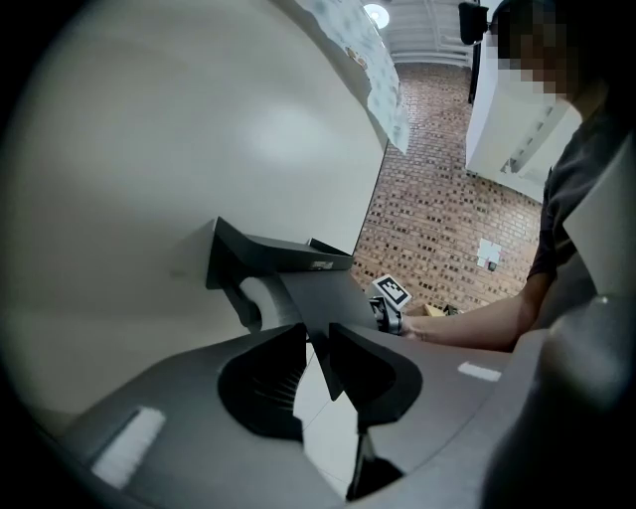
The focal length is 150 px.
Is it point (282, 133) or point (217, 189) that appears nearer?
point (217, 189)

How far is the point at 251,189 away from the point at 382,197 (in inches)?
84.02

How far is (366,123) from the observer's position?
31.2cm

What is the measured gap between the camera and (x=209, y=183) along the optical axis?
0.14 m

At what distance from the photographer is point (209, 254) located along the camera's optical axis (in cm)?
16.8

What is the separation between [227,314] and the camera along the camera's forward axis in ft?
0.71

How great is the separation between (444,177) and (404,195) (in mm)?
546

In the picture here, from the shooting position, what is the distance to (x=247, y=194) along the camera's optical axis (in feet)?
0.59

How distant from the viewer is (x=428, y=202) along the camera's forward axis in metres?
1.48

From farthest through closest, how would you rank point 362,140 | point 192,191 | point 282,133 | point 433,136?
point 433,136 > point 362,140 > point 282,133 > point 192,191

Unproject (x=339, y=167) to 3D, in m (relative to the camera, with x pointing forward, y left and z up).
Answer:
(0.296, -0.046, 0.184)

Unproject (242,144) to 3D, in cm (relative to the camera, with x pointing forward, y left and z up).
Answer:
(14.9, 9.2, 13.2)

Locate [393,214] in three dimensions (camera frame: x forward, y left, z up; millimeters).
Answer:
(1794, -969, 499)

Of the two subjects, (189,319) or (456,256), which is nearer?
(189,319)

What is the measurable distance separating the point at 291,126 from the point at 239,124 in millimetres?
81

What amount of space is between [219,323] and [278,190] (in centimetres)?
23.7

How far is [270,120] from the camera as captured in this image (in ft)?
0.52

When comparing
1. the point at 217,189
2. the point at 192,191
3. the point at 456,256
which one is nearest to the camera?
the point at 192,191

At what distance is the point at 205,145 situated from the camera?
0.12 meters

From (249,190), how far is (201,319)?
0.669ft

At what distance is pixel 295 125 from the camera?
187 mm

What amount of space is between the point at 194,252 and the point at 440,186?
2.17m

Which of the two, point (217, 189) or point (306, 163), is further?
point (306, 163)
